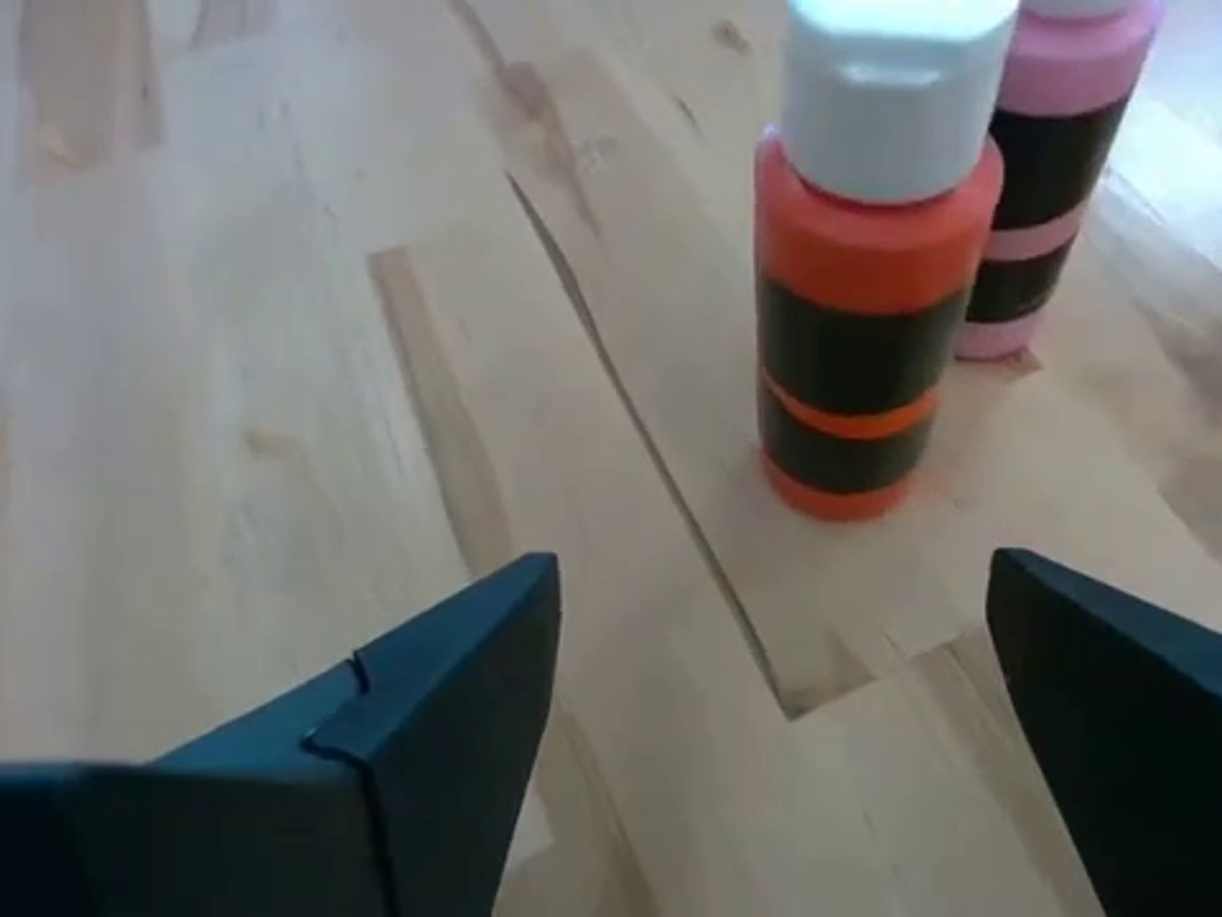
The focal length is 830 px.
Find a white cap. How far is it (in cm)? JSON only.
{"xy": [892, 64], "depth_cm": 8.8}
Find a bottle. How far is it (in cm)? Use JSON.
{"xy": [877, 161], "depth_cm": 9.8}
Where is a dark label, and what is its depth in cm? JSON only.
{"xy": [1057, 149], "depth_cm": 13.8}
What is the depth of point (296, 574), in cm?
16.6
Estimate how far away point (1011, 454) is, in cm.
17.2
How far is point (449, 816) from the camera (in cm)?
7.2
